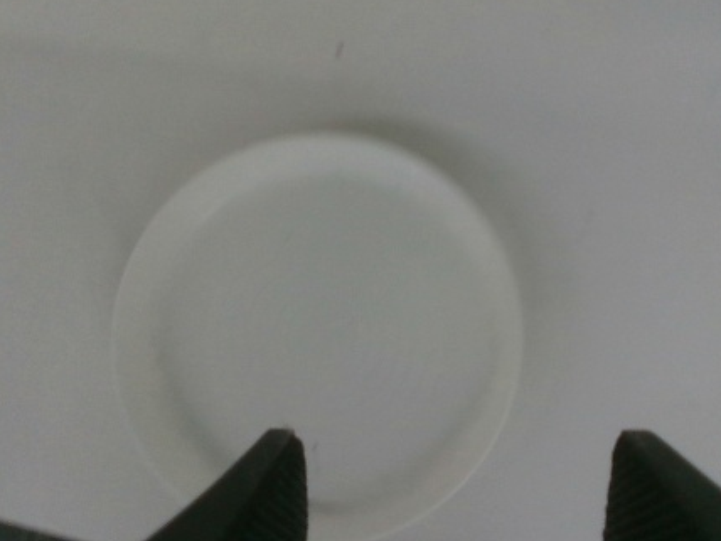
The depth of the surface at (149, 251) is 0.371 m.
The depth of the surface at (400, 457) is 0.340 m.
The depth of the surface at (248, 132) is 0.383 m.
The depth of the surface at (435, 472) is 0.333 m.
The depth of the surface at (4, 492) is 0.384 m.
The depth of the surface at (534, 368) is 0.334 m.
